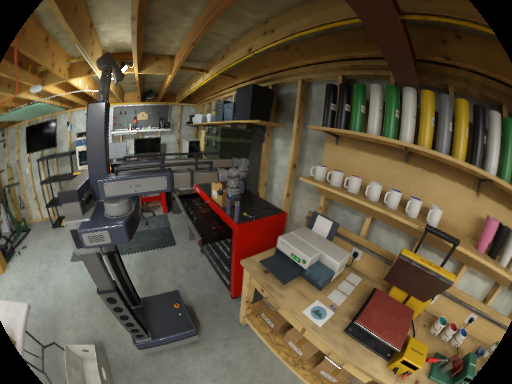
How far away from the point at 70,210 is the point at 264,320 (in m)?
1.53

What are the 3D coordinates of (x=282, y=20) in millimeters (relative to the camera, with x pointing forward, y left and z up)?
(655, -157, 1019)

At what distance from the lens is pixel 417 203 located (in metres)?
0.57

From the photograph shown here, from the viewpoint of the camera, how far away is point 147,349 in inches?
30.27

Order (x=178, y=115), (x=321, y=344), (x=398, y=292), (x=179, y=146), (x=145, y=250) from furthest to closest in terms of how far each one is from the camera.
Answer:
(x=179, y=146) > (x=178, y=115) > (x=145, y=250) > (x=398, y=292) > (x=321, y=344)

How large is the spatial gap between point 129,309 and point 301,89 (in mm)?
2063

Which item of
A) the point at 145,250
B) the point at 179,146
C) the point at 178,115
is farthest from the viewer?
the point at 179,146

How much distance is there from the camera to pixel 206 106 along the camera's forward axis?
3024mm

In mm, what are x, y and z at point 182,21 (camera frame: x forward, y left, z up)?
(710, 520, 1205)

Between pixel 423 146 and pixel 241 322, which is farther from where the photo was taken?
pixel 241 322

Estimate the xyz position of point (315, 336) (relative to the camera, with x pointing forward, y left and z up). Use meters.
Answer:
(0.579, -0.280, -0.681)

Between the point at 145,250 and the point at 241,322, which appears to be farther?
the point at 145,250

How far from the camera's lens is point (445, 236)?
0.35 meters

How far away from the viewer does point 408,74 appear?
40.7cm

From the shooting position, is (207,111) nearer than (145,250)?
No

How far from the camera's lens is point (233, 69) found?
1.77m

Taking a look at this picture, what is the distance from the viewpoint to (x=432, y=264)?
0.37 metres

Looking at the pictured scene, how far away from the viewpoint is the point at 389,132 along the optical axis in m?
0.65

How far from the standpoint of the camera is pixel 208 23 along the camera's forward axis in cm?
56.6

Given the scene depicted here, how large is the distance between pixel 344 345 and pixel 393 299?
0.38 metres

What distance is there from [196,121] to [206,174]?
2.35 meters

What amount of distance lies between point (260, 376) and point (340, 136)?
6.432 feet

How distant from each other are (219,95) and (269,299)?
2701 mm
